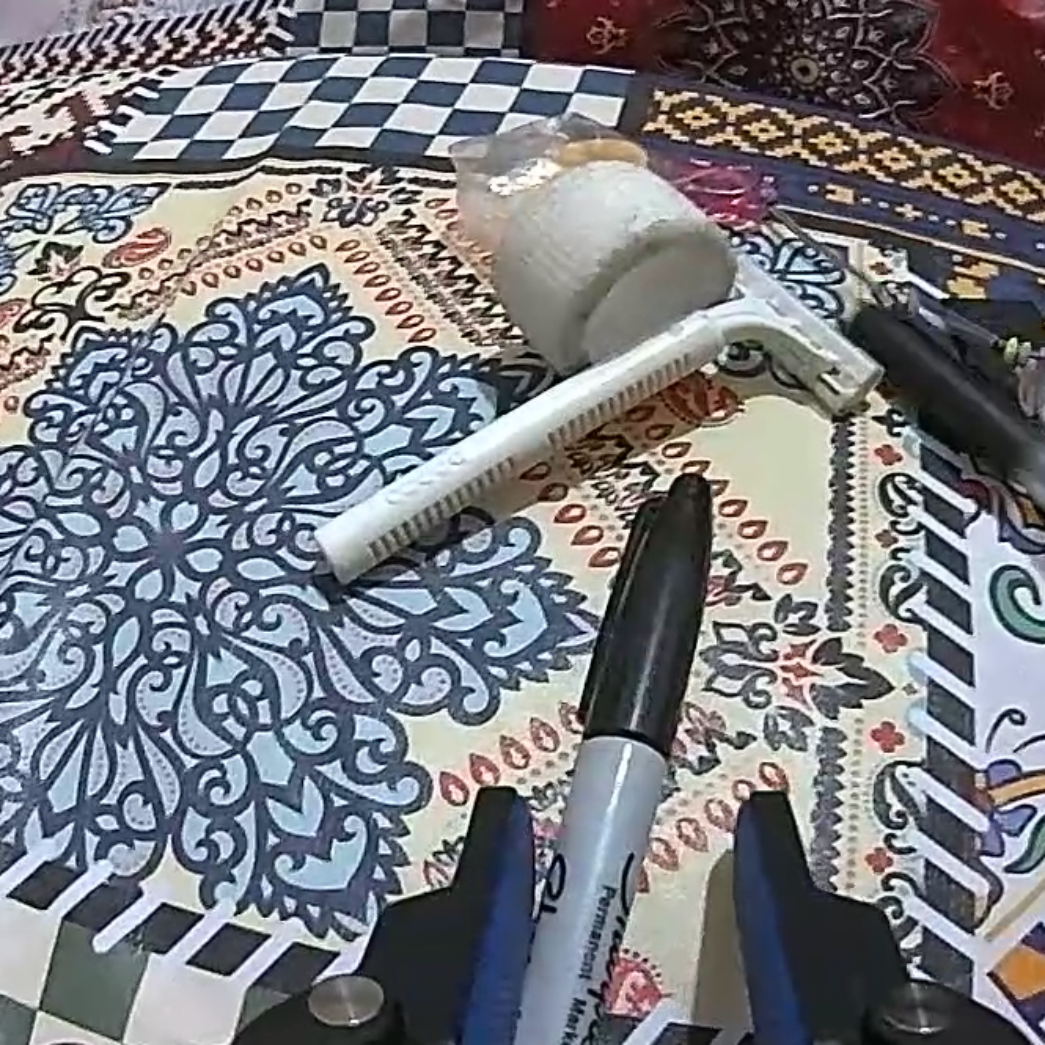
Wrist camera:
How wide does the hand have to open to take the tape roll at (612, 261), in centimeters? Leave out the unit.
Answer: 3.6
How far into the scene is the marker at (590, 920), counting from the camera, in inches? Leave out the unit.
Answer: 4.4
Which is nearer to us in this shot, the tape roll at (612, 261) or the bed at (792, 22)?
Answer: tape roll
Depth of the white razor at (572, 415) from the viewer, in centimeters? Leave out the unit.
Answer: 15.1
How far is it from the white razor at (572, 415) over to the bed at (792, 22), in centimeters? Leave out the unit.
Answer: 23.6
